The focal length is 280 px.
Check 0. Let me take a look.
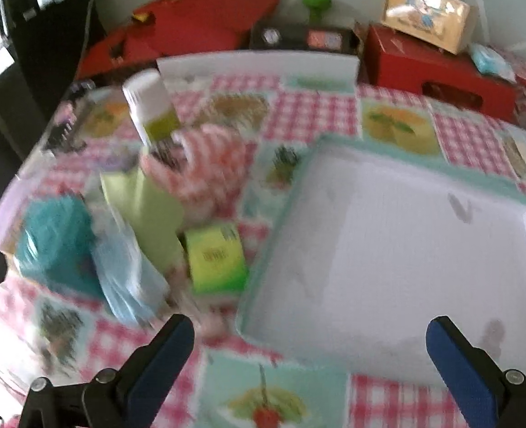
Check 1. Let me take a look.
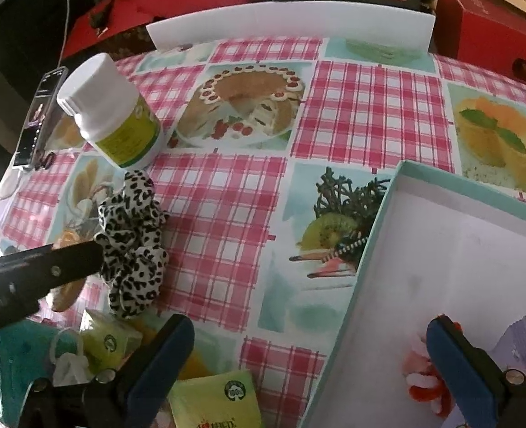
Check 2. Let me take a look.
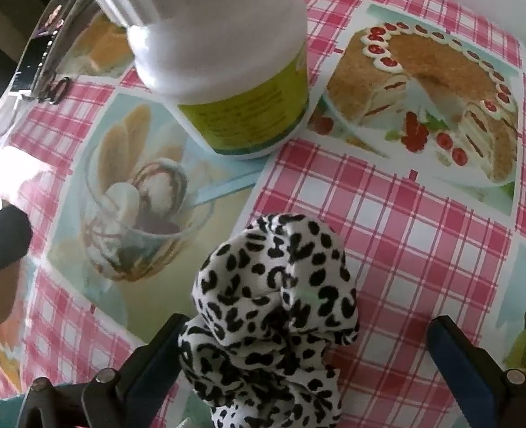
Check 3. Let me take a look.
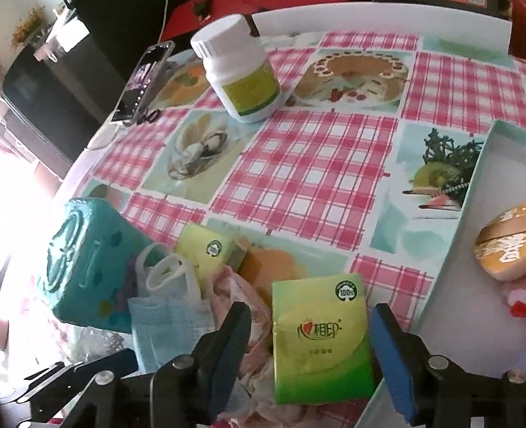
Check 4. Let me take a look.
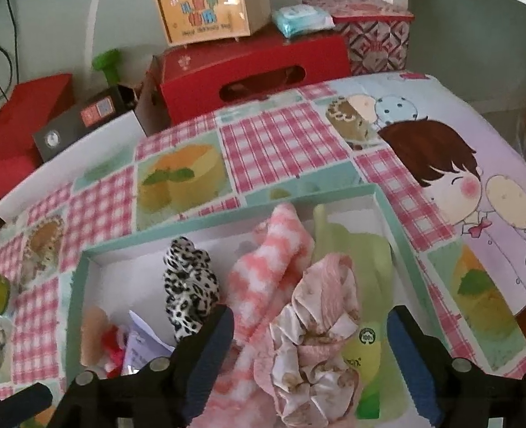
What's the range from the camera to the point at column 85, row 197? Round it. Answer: ~33 centimetres
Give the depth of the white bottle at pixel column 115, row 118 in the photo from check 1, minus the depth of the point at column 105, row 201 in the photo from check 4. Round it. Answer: -14 centimetres
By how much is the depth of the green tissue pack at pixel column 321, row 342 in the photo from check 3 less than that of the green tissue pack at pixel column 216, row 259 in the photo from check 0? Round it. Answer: 11 centimetres
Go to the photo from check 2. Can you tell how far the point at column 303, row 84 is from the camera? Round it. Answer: ~9 centimetres
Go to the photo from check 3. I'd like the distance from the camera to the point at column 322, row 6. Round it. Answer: ~32 centimetres
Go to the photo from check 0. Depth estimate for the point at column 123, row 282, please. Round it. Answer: ~20 centimetres
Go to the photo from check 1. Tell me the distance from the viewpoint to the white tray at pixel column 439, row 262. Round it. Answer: ~14 centimetres
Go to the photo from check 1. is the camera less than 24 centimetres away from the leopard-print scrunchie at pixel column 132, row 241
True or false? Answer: True
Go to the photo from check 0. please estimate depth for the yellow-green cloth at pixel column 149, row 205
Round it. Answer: ~22 centimetres
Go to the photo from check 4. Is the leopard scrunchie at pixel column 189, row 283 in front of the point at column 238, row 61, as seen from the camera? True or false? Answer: True
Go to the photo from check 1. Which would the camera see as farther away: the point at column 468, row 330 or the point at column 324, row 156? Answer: The point at column 324, row 156
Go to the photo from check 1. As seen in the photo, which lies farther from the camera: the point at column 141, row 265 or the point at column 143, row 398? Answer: The point at column 141, row 265
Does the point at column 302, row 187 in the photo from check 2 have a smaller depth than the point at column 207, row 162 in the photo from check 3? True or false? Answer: True
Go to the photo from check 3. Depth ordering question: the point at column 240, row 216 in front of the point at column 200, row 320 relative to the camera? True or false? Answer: False
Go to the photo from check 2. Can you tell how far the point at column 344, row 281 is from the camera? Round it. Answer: ~7 centimetres
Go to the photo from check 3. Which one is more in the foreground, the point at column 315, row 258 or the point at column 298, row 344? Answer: The point at column 298, row 344
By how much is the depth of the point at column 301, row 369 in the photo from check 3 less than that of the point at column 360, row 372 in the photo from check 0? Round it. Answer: 7 centimetres
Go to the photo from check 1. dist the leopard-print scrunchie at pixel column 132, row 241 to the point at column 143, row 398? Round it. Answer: ~12 centimetres
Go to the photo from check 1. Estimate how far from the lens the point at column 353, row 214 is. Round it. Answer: ~17 centimetres
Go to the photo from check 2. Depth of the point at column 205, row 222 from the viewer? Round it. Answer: ~12 centimetres
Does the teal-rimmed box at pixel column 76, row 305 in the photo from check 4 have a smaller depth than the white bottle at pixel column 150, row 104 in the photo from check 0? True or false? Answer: True
